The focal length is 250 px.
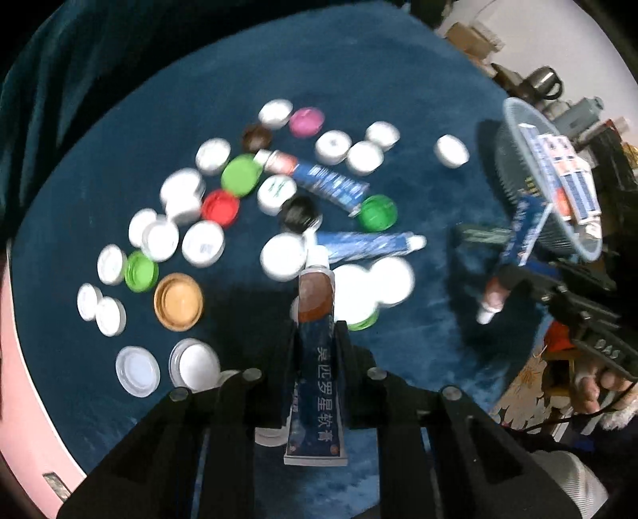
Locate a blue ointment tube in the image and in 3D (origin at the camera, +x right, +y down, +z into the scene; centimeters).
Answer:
(317, 383), at (0.0, 5.1, 9.8)

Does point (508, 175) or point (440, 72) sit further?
point (440, 72)

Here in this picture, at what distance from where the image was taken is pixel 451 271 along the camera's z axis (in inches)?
8.67

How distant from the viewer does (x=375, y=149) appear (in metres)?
0.227

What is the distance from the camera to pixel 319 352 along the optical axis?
0.347 ft

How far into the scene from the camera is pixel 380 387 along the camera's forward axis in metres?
0.077

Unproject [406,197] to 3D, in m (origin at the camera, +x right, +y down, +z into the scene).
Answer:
(0.089, -0.069, 0.233)

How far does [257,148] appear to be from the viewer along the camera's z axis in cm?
22.0

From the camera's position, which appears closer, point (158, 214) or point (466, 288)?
point (158, 214)

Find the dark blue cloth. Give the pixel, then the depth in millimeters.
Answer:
[399,100], 272 millimeters

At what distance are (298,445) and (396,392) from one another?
45 mm

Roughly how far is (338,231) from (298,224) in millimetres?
37

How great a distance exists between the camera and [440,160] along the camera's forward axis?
25.4 cm

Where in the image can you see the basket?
[514,116]

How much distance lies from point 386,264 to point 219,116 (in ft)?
0.793

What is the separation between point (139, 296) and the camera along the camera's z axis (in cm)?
17.4

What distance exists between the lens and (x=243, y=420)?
5.9 cm

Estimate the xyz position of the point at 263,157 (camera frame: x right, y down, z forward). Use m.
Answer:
(-0.053, -0.104, 0.216)

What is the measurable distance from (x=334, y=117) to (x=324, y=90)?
0.056m

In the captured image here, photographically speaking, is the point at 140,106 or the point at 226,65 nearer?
the point at 140,106
